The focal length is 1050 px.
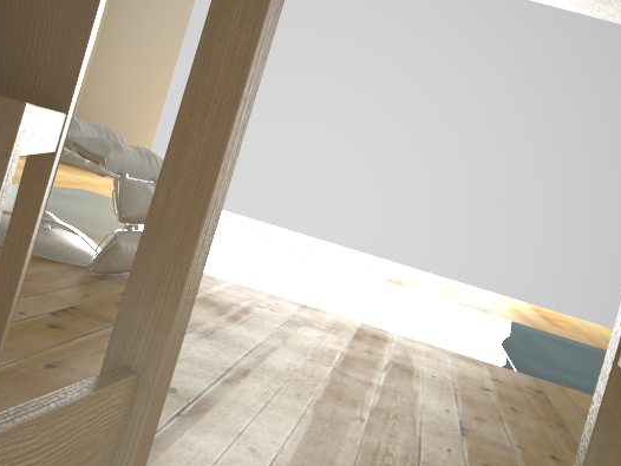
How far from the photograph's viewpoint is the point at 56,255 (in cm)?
315

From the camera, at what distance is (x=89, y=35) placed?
4.16 ft

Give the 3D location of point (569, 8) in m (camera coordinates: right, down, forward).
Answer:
(2.16, -1.87, 8.66)

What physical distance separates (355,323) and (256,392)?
1681 mm

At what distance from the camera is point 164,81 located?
9.10m

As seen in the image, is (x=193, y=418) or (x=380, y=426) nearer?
(x=193, y=418)

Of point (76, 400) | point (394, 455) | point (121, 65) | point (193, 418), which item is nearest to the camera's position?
point (76, 400)

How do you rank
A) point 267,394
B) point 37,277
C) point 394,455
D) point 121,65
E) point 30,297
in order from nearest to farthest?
point 394,455
point 267,394
point 30,297
point 37,277
point 121,65

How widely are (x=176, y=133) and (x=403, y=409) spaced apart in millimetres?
1624

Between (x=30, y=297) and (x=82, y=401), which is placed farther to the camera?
(x=30, y=297)

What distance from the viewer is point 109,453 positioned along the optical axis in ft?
3.06

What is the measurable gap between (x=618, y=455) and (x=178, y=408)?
4.15 feet

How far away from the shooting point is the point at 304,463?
174cm

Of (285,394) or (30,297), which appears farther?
(30,297)

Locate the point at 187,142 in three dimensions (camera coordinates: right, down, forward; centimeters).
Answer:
(-11, -8, 95)

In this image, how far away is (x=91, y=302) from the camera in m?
2.61

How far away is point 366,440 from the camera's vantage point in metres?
2.03

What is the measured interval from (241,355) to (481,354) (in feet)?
5.70

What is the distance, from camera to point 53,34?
1264 mm

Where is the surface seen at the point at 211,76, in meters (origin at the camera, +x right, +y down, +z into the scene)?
(-0.09, -0.14, 0.94)

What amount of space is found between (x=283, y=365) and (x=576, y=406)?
127 centimetres

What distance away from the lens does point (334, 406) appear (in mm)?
2261

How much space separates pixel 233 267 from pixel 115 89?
505 centimetres
